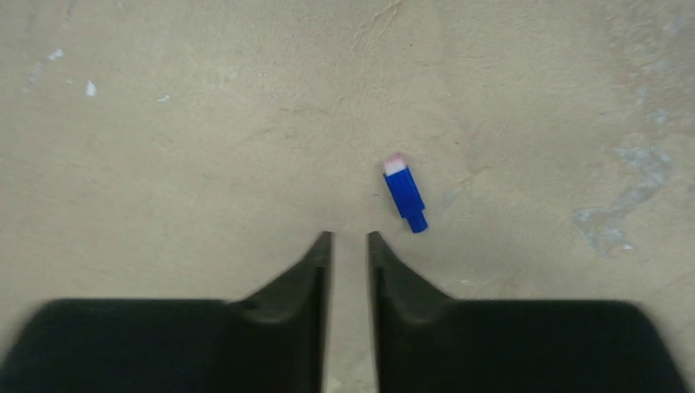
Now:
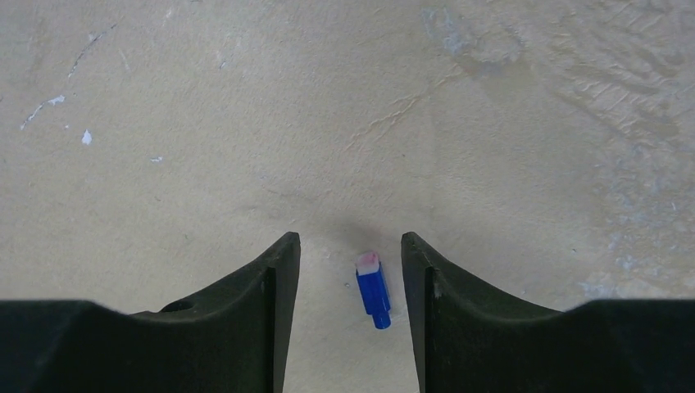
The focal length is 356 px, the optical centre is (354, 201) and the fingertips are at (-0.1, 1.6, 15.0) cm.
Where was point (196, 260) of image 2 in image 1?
[218, 200]
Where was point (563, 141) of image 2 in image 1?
out of view
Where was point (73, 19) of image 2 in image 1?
out of view
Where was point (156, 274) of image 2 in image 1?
[180, 223]
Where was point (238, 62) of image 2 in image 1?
out of view
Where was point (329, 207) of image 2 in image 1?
[344, 115]
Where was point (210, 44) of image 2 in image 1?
out of view
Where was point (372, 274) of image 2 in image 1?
[401, 172]
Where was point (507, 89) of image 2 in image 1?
out of view
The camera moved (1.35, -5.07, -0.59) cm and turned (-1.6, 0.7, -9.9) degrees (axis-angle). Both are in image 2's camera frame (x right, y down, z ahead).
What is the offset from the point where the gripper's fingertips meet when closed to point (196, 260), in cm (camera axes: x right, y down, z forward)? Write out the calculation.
Same point in image 1: (218, 200)
Lens distortion: small
Without the rotation = (218, 200) rotated by (1.6, -0.7, 9.9) degrees = (216, 166)
Shift in y = 166 - 260 = -94 px
Pixels from centre = 166 - 201 = -35 px
Depth = (focal length * move down - pixels from centre * move ahead) / shift = (356 * (-5.07) - (-35) * (-0.59)) / (-94) = (-1804.92 - 20.65) / (-94) = -1825.57 / (-94) = 19.4 cm
Right of the camera = (x - centre x) * depth / focal length = (196 - 354) * 19.4 / 356 = -8.6 cm
Down from the camera = (y - centre y) * depth / focal length = (260 - 201) * 19.4 / 356 = 3.2 cm
From the fingertips = (right, down, depth) - fingertips = (-8.6, 3.2, 19.4) - (-0.1, 1.6, 15.0) = (-8.5, 1.6, 4.4) cm
Would the fingertips close on that exact spot? no
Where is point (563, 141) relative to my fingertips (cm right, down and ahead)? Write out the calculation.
Same point in image 1: out of view, so can't triangulate
Depth ≈ 16.3 cm
Right of the camera = (x - centre x) * depth / focal length = (563 - 354) * 16.3 / 356 = 9.6 cm
Down from the camera = (y - centre y) * depth / focal length = (141 - 201) * 16.3 / 356 = -2.7 cm
From the fingertips = (right, down, depth) - fingertips = (9.6, -2.7, 16.3) - (-0.1, 1.6, 15.0) = (9.7, -4.3, 1.3) cm
Would the fingertips close on that exact spot? no
